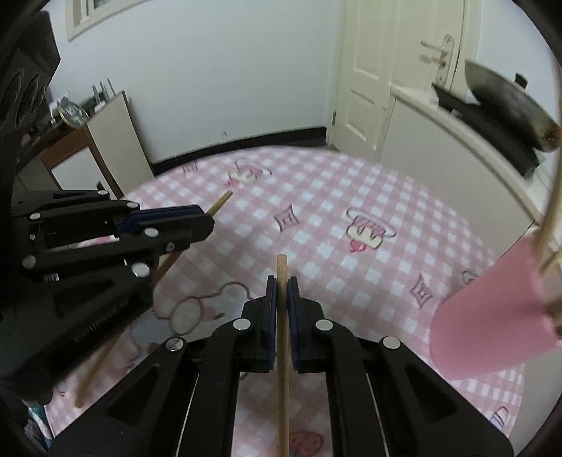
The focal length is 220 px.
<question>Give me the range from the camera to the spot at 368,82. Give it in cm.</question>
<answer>The spot at 368,82 sits about 96.6 cm away.</answer>
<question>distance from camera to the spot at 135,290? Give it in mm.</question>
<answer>About 61 mm from the camera.</answer>
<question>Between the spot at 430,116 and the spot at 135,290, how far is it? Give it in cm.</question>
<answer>48.0 cm or so.</answer>
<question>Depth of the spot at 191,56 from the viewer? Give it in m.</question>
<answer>I'd say 0.903 m.</answer>
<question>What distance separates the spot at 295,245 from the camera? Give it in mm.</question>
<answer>Maybe 189 mm.</answer>
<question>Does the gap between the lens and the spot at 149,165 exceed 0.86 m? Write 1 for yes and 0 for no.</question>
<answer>1</answer>
